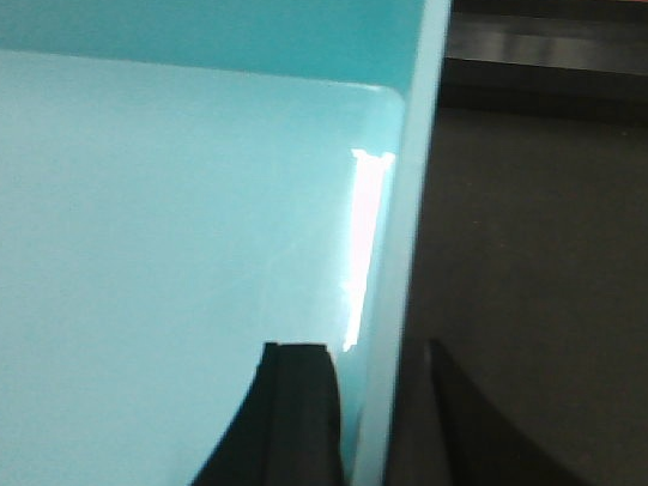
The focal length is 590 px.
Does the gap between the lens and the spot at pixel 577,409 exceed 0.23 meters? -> yes
